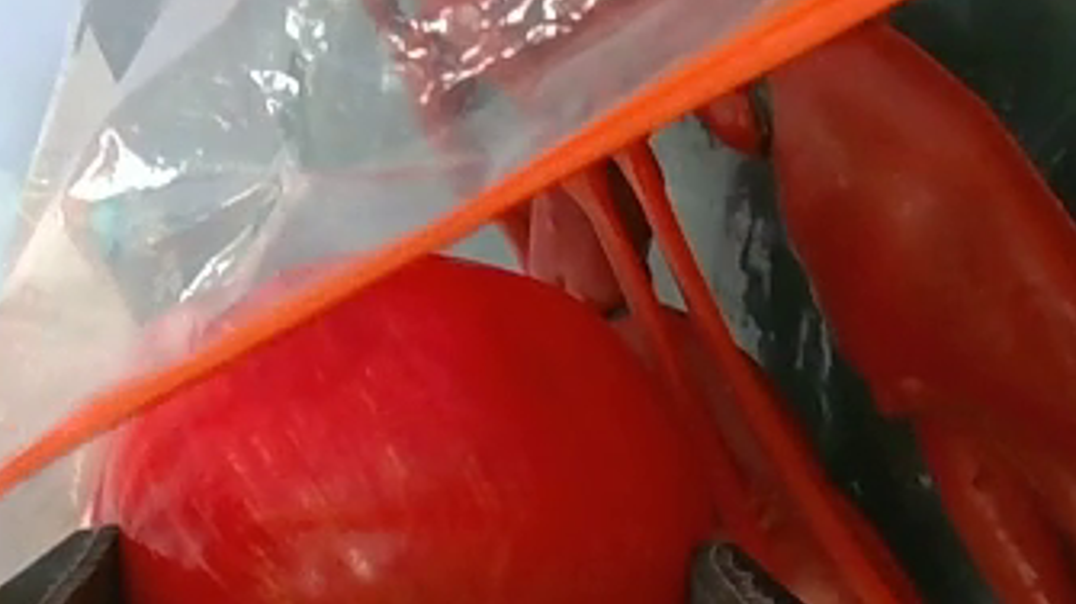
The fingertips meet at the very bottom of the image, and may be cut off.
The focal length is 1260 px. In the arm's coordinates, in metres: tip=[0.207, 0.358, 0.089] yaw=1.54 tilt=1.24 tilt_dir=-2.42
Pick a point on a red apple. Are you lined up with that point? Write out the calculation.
Red apple: at (409, 528)
Going straight down, the gripper lands at: (877, 529)
Offset right in the picture ≈ 0.024 m, ignoring height (the point only appears left of the landing spot because of the viewpoint)
Offset up in the picture ≈ 0.011 m
Picture right, in the arm's axes = (cos(yaw), sin(yaw)) = (cos(1.54), sin(1.54)) = (0.031, 1.000)
Picture up, in the arm's axes = (-sin(yaw), cos(yaw)) = (-1.000, 0.031)
Move = offset right · picture right + offset up · picture up = 0.024 · (0.031, 1.000) + 0.011 · (-1.000, 0.031) = (-0.010, 0.024) m
New position = tip + move = (0.207, 0.358) + (-0.010, 0.024) = (0.197, 0.382) m
Length of the move = √((-0.010)² + 0.024²) = 0.026 m
Lined up (within 0.02 m)? 0.026 ≥ 0.02, so no
